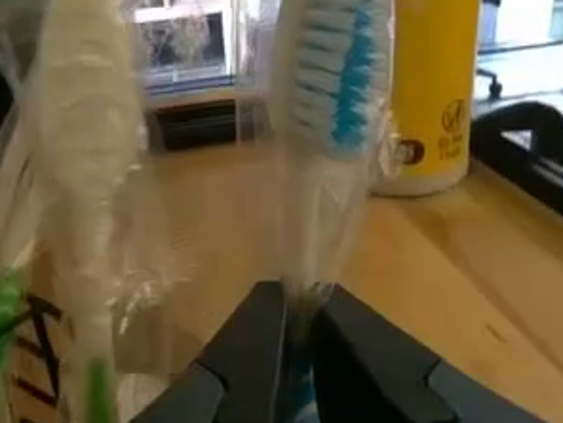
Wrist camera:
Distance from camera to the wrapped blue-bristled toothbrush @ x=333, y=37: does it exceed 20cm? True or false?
False
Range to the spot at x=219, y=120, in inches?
22.2in
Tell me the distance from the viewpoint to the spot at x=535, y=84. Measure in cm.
307.8cm
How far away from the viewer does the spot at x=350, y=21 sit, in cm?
9.3cm
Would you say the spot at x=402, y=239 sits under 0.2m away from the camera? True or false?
False
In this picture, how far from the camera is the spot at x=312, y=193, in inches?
3.8in
